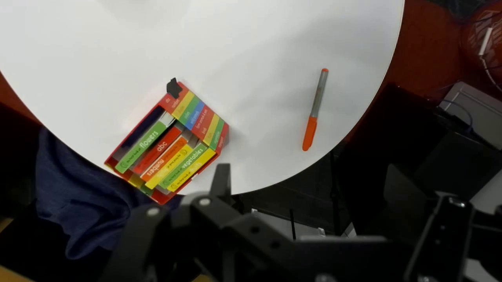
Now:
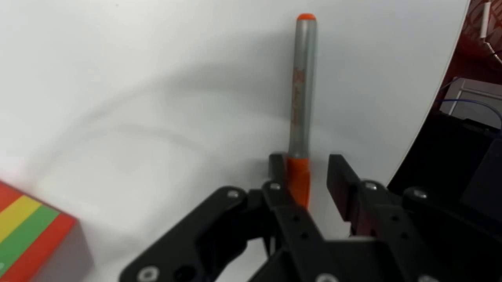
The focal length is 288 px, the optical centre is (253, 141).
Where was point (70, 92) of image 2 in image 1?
[240, 83]
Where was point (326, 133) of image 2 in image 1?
[325, 111]
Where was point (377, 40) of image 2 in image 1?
[350, 80]
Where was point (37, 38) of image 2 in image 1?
[236, 65]
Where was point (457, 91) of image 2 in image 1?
[455, 93]
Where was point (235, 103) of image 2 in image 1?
[294, 95]
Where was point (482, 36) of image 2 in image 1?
[480, 53]
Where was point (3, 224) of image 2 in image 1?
[216, 122]
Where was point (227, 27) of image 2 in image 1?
[297, 69]
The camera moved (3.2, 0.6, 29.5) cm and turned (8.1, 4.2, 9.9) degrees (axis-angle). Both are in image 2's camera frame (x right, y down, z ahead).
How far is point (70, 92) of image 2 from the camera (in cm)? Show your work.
In image 1: (240, 83)
Lens distortion: small
With the camera's turn undone = (240, 83) rotated by (-8.1, -4.2, -9.9) degrees = (213, 129)
Parallax in x = 213 - 70 = 143 px
Pixels from centre = 213 - 253 = -40 px
Depth = (focal length * move right - pixels from centre * move ahead) / parallax = (288 * 3.2 - (-40) * 29.5) / 143 = (921.6 - (-1180)) / 143 = 2101.6 / 143 = 14.7 cm
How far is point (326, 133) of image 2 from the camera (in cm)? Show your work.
In image 1: (325, 111)
Lens distortion: small
With the camera's turn undone = (325, 111) rotated by (-8.1, -4.2, -9.9) degrees = (300, 142)
Parallax in x = 300 - 326 = -26 px
Pixels from centre = 300 - 253 = 47 px
Depth = (focal length * move right - pixels from centre * move ahead) / parallax = (288 * 3.2 - 47 * 29.5) / (-26) = (921.6 - 1386.5) / (-26) = -464.9 / (-26) = 17.9 cm
